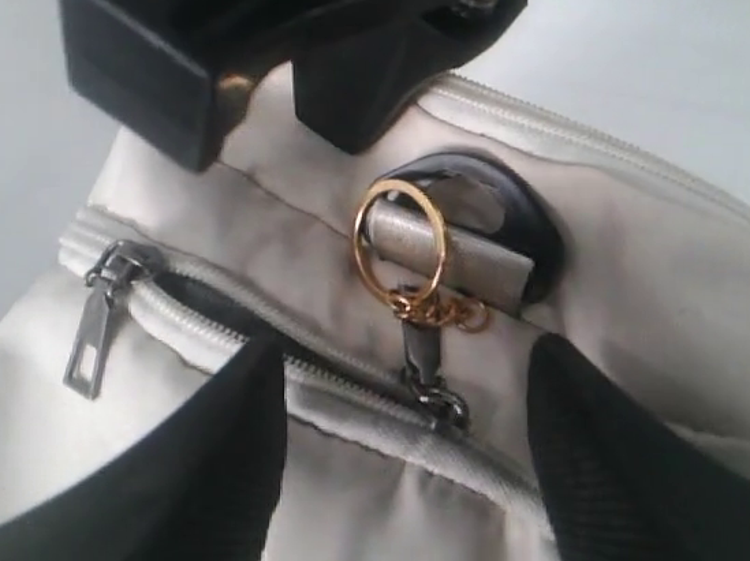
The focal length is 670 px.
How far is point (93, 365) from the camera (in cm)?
14.0
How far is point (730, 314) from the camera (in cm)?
12.3
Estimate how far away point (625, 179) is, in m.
0.14
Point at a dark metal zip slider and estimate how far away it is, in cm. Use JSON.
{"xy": [127, 262], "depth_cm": 14.4}
